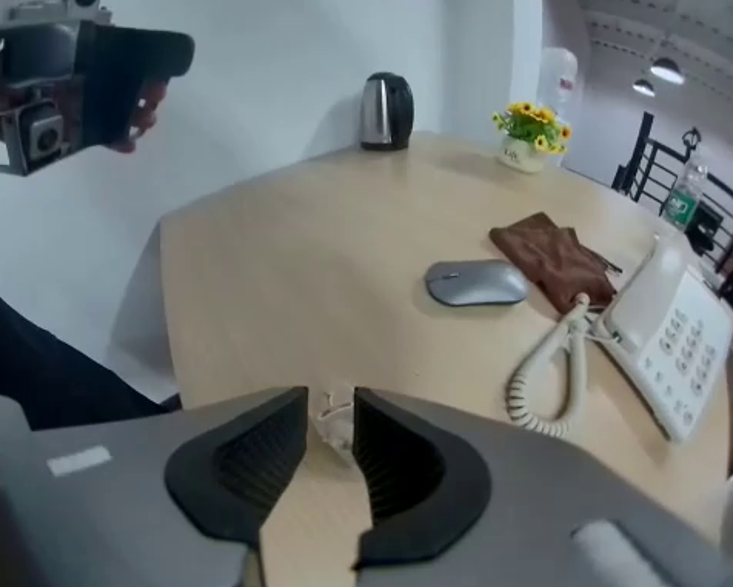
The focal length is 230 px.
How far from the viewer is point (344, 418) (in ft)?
0.472

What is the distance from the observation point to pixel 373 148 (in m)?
0.625

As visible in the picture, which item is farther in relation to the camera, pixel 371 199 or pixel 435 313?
pixel 371 199

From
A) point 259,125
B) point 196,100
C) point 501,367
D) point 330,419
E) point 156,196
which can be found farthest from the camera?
point 259,125

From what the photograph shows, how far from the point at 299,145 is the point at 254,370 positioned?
636 mm

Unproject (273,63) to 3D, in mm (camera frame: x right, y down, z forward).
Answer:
(-211, -566, 387)

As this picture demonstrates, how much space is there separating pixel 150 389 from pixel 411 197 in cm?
107.6

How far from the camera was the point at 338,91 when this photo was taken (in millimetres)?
544

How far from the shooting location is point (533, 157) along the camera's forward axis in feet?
1.534

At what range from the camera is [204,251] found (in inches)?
12.02

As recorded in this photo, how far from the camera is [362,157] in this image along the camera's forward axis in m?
0.581

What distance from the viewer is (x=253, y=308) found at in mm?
231

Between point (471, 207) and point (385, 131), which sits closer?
point (471, 207)

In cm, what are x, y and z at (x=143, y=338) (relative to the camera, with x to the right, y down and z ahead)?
(-69.1, 15.7, 53.4)

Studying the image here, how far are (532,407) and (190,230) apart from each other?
0.545m

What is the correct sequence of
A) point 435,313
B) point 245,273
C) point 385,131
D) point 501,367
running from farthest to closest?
point 385,131 → point 245,273 → point 435,313 → point 501,367

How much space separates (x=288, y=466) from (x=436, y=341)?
0.155 m

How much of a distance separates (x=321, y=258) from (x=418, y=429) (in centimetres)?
24.4

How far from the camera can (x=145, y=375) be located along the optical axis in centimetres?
59.5

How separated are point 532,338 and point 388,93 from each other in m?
0.658

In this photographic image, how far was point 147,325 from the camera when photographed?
525mm

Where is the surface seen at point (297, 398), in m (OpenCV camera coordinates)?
(-0.030, 0.047, 0.097)

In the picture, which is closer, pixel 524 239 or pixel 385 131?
pixel 524 239
